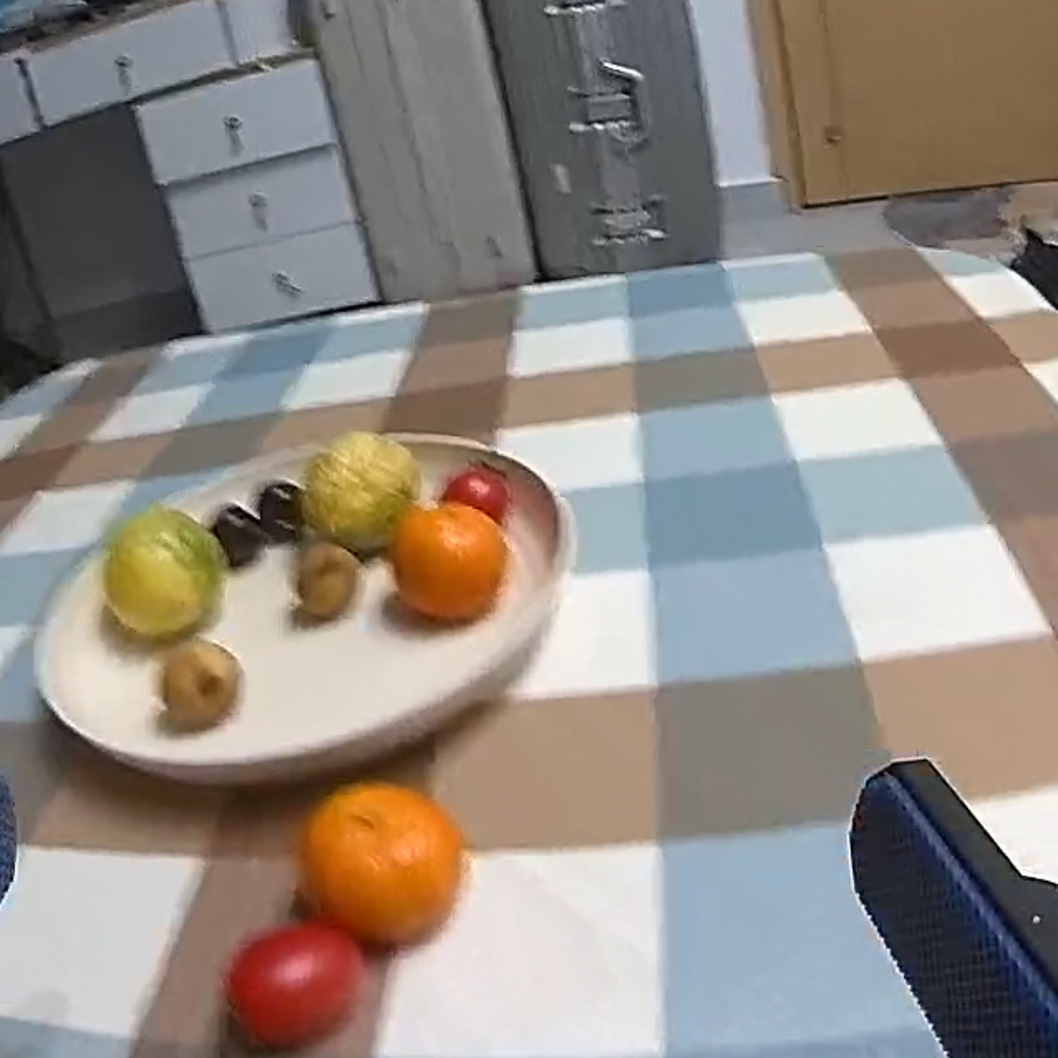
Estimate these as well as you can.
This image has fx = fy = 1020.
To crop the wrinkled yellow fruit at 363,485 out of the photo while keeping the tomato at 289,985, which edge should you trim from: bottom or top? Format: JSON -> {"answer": "top"}
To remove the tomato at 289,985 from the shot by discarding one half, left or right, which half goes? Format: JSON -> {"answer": "left"}
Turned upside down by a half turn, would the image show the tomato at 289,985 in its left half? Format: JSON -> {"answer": "no"}
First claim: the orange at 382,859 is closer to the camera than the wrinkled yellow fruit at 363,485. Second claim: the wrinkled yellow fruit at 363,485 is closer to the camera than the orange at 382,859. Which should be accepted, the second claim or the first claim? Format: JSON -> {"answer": "the first claim"}
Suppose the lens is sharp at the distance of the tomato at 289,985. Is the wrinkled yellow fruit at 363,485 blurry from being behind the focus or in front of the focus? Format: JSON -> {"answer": "behind the focus"}
